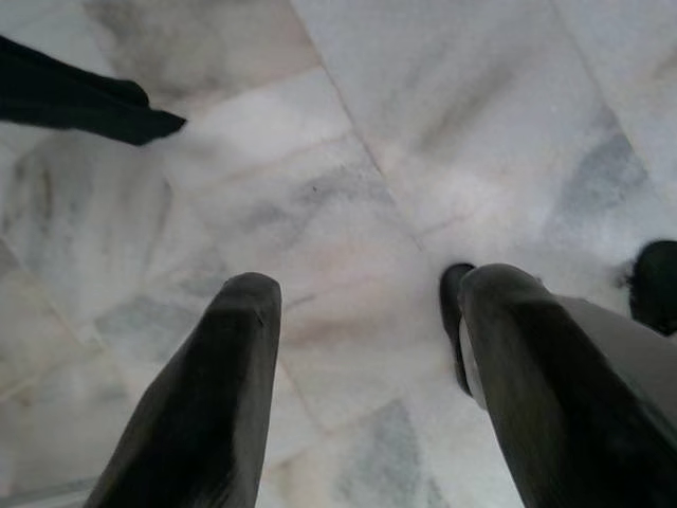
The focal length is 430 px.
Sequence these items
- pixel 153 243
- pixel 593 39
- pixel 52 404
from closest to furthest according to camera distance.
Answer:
pixel 593 39 → pixel 153 243 → pixel 52 404

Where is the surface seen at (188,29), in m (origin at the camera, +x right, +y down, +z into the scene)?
(-0.261, -0.379, 0.709)

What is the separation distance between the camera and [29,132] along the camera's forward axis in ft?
2.73

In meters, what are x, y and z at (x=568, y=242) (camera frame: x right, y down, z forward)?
(0.321, -0.018, 0.611)

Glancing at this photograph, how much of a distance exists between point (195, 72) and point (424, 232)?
46.5cm

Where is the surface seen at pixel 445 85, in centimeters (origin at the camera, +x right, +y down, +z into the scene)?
(15.0, -25.2, 63.1)

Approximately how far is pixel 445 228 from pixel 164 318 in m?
0.51

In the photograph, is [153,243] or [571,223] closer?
[571,223]

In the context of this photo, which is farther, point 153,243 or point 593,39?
point 153,243

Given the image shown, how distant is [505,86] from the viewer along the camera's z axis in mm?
616

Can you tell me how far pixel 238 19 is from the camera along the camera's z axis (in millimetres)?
689

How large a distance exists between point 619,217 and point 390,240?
0.32 meters

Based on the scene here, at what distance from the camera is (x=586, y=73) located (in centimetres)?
59.7

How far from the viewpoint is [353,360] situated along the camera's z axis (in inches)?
26.91

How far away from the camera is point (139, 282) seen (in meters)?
0.76

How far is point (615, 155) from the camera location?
59.3 cm

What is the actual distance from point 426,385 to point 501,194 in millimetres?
311

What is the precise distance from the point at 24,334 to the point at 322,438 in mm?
660

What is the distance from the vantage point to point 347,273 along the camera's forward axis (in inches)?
26.67

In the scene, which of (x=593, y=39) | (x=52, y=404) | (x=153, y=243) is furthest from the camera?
(x=52, y=404)

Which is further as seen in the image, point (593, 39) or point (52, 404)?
point (52, 404)

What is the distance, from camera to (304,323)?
0.70 m

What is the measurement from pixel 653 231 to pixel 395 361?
40.9cm
